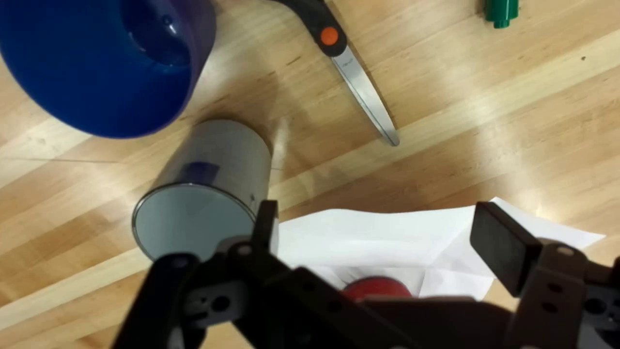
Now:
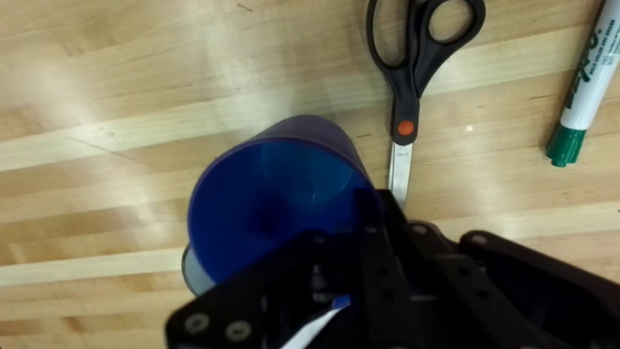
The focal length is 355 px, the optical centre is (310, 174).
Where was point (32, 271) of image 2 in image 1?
[29, 304]
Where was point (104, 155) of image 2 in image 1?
[45, 165]
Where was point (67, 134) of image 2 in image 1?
[0, 156]
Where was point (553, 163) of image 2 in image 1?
[496, 25]
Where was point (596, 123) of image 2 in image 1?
out of view
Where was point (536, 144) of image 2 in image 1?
[473, 12]
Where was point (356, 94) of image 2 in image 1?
[270, 17]
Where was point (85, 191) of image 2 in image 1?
[44, 208]
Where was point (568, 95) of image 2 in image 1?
out of view
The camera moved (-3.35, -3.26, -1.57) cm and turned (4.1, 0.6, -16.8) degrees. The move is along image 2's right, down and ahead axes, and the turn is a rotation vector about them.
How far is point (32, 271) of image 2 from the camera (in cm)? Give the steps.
Match in image 1: (29, 304)
Lens distortion: small
Corrected for the turn = (29, 304) rotated by (-4.1, -0.6, 16.8) degrees = (-13, 243)
Parallax in x = -13 − 32 = -45 px
Pixels from centre = -13 − 310 = -323 px
Depth = (focal length × move right − pixels from centre × move ahead) ÷ parallax = (355 × (-3.35) − (-323) × (-1.57)) ÷ (-45) = (-1189.25 − 507.11) ÷ (-45) = -1696.36 ÷ (-45) = 37.7 cm
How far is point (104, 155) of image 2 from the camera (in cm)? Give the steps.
Match in image 1: (45, 165)
Lens distortion: small
Corrected for the turn = (45, 165) rotated by (-4.1, -0.6, 16.8) degrees = (51, 113)
Parallax in x = 51 − 104 = -53 px
Pixels from centre = 51 − 310 = -259 px
Depth = (focal length × move right − pixels from centre × move ahead) ÷ parallax = (355 × (-3.35) − (-259) × (-1.57)) ÷ (-53) = (-1189.25 − 406.63) ÷ (-53) = -1595.88 ÷ (-53) = 30.1 cm
